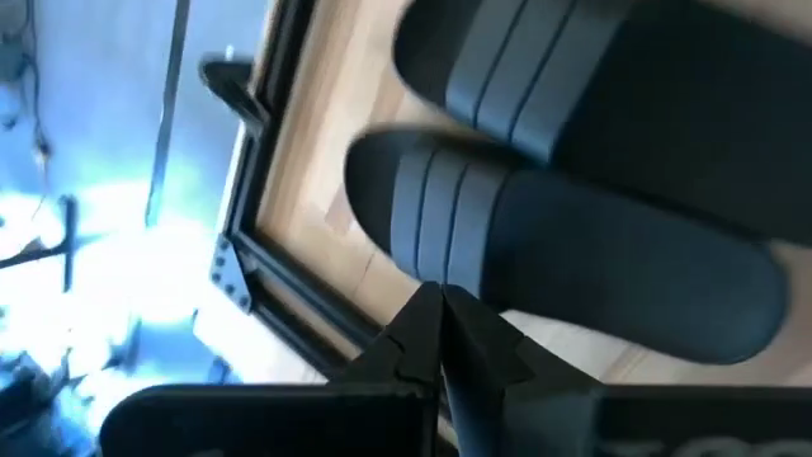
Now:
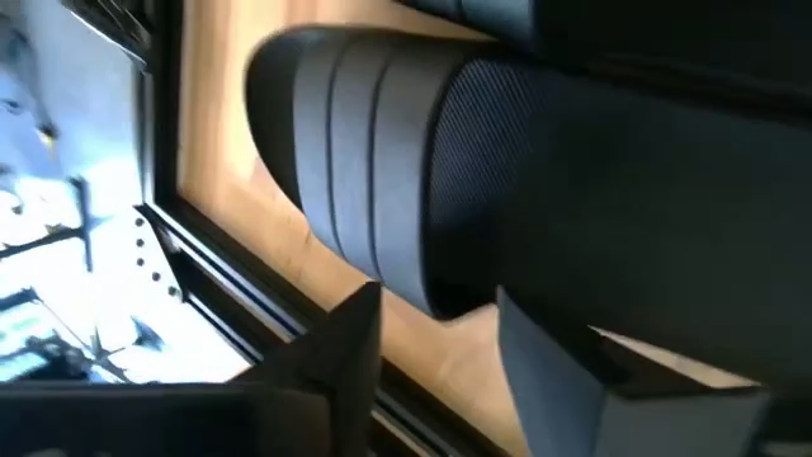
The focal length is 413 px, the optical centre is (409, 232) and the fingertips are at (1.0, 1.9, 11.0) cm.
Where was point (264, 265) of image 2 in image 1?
[326, 283]
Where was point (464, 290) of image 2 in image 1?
[500, 296]
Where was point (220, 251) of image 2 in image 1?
[293, 271]
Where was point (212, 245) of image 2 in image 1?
[287, 266]
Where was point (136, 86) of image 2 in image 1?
[244, 151]
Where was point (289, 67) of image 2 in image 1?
[390, 157]
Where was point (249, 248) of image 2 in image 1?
[314, 269]
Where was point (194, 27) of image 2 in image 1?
[295, 110]
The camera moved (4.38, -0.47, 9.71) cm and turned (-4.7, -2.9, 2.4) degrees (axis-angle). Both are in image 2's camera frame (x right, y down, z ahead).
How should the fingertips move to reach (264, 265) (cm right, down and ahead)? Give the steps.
Match in image 1: (326, 283)
Lens distortion: small
With the camera's turn undone = (326, 283) rotated by (4.7, 2.9, -2.4) degrees = (350, 252)
Parallax in x = 350 - 264 = 86 px
Pixels from centre = 350 - 409 = -59 px
Depth = (focal length · move right - pixels from centre · move ahead) / parallax = (413 · 4.38 - (-59) · 9.71) / 86 = (1808.94 - (-572.89)) / 86 = 2381.83 / 86 = 27.7 cm
Right of the camera = (x - centre x) · depth / focal length = (264 - 409) · 27.7 / 413 = -9.7 cm
Down from the camera = (y - centre y) · depth / focal length = (265 - 232) · 27.7 / 413 = 2.2 cm
From the fingertips = (right, down, depth) - fingertips = (-9.7, 2.2, 27.7) - (1.0, 1.9, 11.0) = (-10.7, 0.3, 16.7) cm
Would closing now pinch that exact spot? no
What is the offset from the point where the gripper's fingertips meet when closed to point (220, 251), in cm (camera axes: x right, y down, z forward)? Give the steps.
Match in image 1: (293, 271)
Lens distortion: small
With the camera's turn undone = (293, 271) rotated by (4.7, 2.9, -2.4) degrees = (317, 241)
Parallax in x = 317 - 220 = 97 px
Pixels from centre = 317 - 409 = -92 px
Depth = (focal length · move right - pixels from centre · move ahead) / parallax = (413 · 4.38 - (-92) · 9.71) / 97 = (1808.94 - (-893.32)) / 97 = 2702.26 / 97 = 27.9 cm
Right of the camera = (x - centre x) · depth / focal length = (220 - 409) · 27.9 / 413 = -12.8 cm
Down from the camera = (y - centre y) · depth / focal length = (251 - 232) · 27.9 / 413 = 1.3 cm
From the fingertips = (right, down, depth) - fingertips = (-12.8, 1.3, 27.9) - (1.0, 1.9, 11.0) = (-13.8, -0.6, 16.9) cm
Would closing now pinch that exact spot? no
